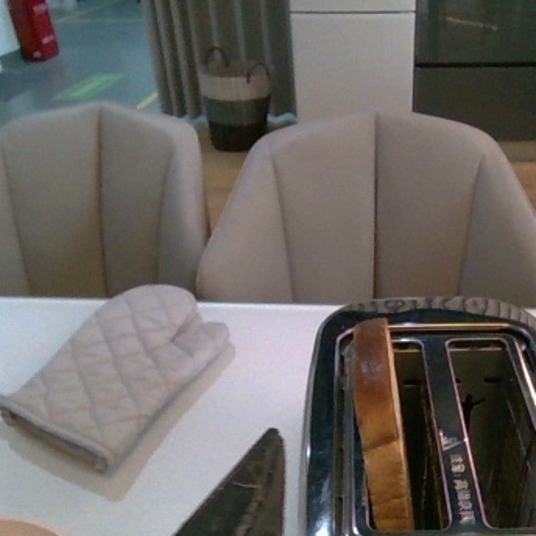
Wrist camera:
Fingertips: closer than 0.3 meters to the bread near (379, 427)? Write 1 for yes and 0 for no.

1

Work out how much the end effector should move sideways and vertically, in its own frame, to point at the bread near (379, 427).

right by 0.002 meters / down by 0.125 meters

